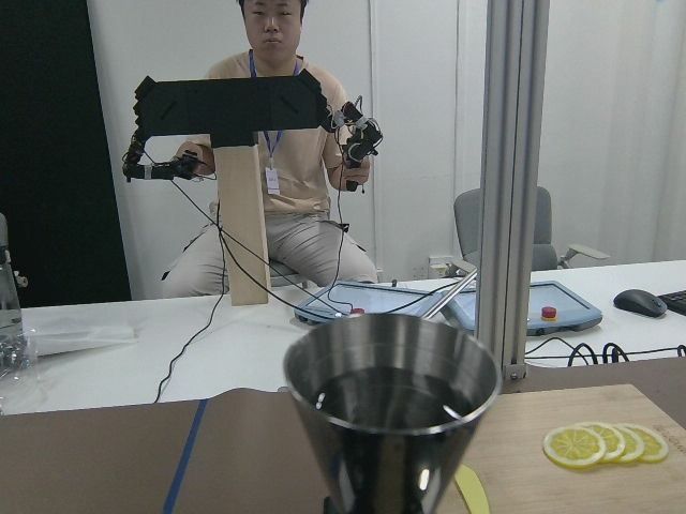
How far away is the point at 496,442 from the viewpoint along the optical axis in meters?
0.524

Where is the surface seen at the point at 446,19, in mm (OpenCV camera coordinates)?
(496, -1160, 2404)

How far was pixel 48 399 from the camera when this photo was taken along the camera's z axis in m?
0.869

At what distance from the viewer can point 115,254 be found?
93.82 inches

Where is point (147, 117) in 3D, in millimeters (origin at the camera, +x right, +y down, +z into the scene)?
(-446, -325, 1133)

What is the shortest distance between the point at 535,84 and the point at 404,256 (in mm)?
2164

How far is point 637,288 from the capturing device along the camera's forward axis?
1.248 metres

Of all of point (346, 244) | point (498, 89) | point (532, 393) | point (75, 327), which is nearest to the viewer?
point (498, 89)

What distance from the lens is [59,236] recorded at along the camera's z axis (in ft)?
7.624

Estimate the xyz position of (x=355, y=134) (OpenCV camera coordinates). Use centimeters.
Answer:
(2.9, -30.8, 122.5)

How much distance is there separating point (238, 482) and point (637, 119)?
8.815ft

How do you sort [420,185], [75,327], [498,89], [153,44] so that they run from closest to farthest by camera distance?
[498,89]
[75,327]
[153,44]
[420,185]

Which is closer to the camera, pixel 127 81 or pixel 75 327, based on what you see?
pixel 75 327

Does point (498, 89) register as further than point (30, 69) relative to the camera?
No

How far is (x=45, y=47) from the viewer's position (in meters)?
2.122

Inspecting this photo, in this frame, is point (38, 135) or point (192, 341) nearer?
point (192, 341)

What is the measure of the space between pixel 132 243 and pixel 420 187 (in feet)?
4.928

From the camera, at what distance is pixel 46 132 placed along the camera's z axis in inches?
86.70

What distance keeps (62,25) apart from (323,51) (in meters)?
1.138

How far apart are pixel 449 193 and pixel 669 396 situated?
209.5 centimetres

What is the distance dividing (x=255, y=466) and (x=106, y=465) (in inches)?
6.55

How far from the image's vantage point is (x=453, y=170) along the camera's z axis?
102.75 inches

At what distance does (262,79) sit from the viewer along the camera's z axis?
112.2cm
